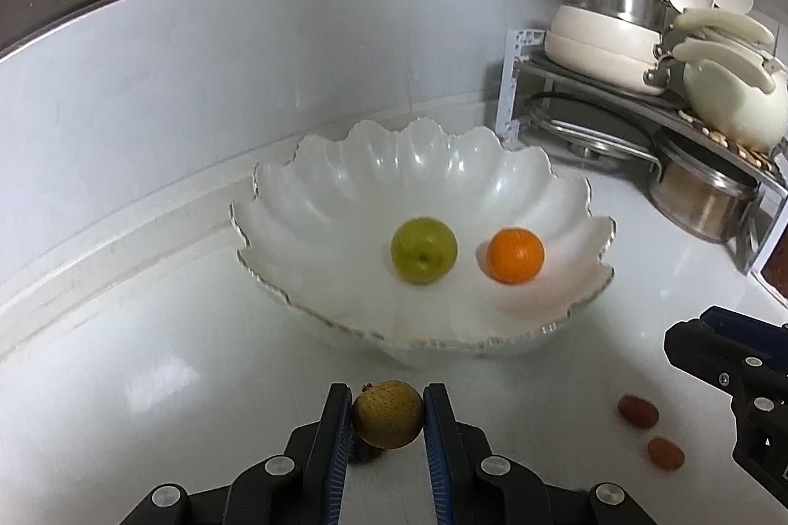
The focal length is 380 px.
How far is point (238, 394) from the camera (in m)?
0.230
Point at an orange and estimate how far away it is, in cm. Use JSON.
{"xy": [514, 255], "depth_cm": 26.7}
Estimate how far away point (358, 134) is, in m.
0.352
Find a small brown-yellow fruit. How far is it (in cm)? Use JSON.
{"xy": [388, 415], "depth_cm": 10.8}
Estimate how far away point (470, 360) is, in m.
0.248
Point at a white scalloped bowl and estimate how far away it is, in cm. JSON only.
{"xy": [329, 199], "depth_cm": 33.9}
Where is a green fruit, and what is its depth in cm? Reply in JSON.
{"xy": [424, 251], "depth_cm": 25.9}
